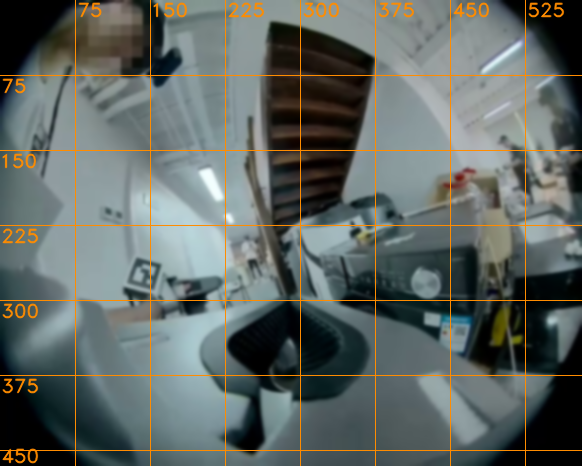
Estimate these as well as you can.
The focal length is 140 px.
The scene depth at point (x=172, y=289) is 0.19 m.
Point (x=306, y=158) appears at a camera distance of 1.44 m.
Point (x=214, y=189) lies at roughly 2.31 m from the camera.
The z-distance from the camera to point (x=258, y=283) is 3.92 m.
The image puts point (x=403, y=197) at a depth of 1.25 m.
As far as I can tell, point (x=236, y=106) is 1.04 m from the camera.
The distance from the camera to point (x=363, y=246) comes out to 0.46 m.
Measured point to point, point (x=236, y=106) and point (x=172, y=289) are 1.61 m apart.
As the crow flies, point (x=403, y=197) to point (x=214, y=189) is 2.89 m.
